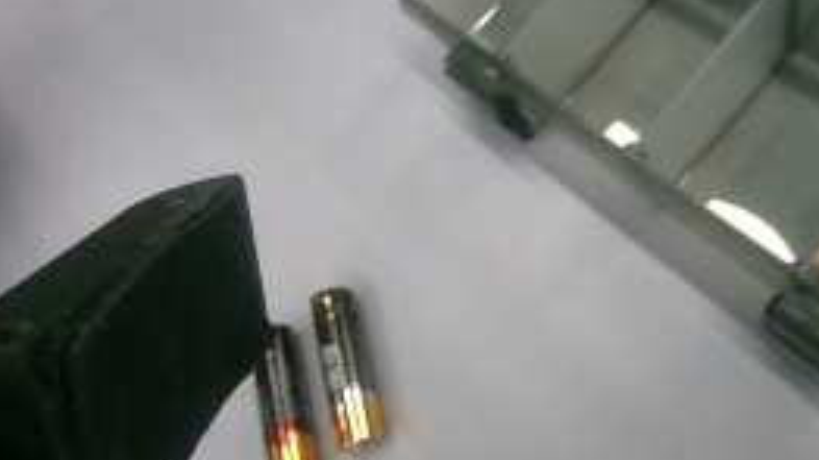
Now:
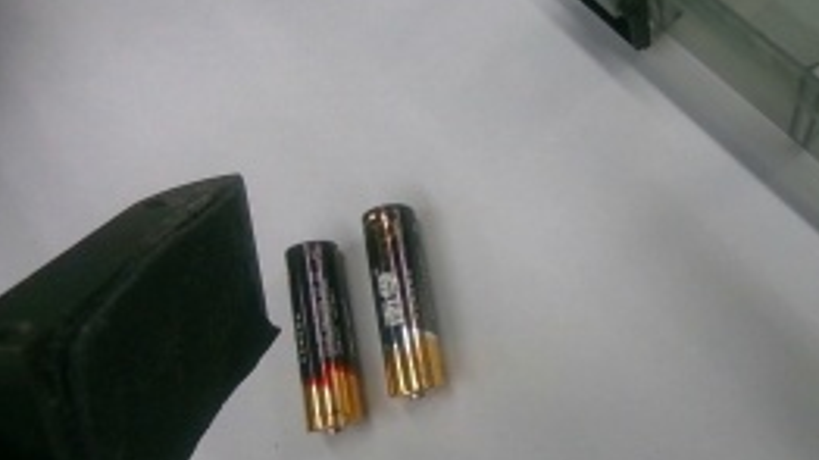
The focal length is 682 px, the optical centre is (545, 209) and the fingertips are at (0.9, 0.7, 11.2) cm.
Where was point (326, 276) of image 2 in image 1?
[283, 354]
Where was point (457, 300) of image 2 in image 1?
[392, 364]
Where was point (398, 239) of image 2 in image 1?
[340, 316]
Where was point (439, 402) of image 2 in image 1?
[381, 451]
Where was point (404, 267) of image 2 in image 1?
[346, 339]
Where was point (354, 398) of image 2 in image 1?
[310, 455]
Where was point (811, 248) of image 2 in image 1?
[674, 290]
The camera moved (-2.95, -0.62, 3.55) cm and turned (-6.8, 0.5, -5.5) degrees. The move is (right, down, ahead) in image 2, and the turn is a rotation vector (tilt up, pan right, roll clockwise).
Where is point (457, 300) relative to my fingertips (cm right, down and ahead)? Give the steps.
Match in image 1: (392, 364)
Lens distortion: small
Without the rotation = (392, 364) rotated by (6.8, -0.5, 5.5) degrees = (379, 266)
Shift in x = 379 - 457 = -78 px
Pixels from centre = 379 - 545 = -166 px
Depth = (focal length × move right - pixels from centre × move ahead) / shift = (682 × (-2.95) - (-166) × 3.55) / (-78) = (-2011.9 - (-589.3)) / (-78) = -1422.6 / (-78) = 18.2 cm
Right of the camera = (x - centre x) × depth / focal length = (457 - 545) × 18.2 / 682 = -2.3 cm
Down from the camera = (y - centre y) × depth / focal length = (300 - 209) × 18.2 / 682 = 2.4 cm
From the fingertips = (right, down, depth) - fingertips = (-2.3, 2.4, 18.2) - (0.9, 0.7, 11.2) = (-3.2, 1.7, 7.0) cm
Is that point where the fingertips would close? no
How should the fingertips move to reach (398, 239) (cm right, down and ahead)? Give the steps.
Match in image 1: (340, 316)
Lens distortion: small
Without the rotation = (340, 316) rotated by (6.8, -0.5, 5.5) degrees = (330, 214)
Shift in x = 330 - 398 = -68 px
Pixels from centre = 330 - 545 = -215 px
Depth = (focal length × move right - pixels from centre × move ahead) / shift = (682 × (-2.95) - (-215) × 3.55) / (-68) = (-2011.9 - (-763.25)) / (-68) = -1248.65 / (-68) = 18.4 cm
Right of the camera = (x - centre x) × depth / focal length = (398 - 545) × 18.4 / 682 = -4.0 cm
Down from the camera = (y - centre y) × depth / focal length = (239 - 209) × 18.4 / 682 = 0.8 cm
From the fingertips = (right, down, depth) - fingertips = (-4.0, 0.8, 18.4) - (0.9, 0.7, 11.2) = (-4.9, 0.1, 7.2) cm
Is that point where the fingertips would close? no
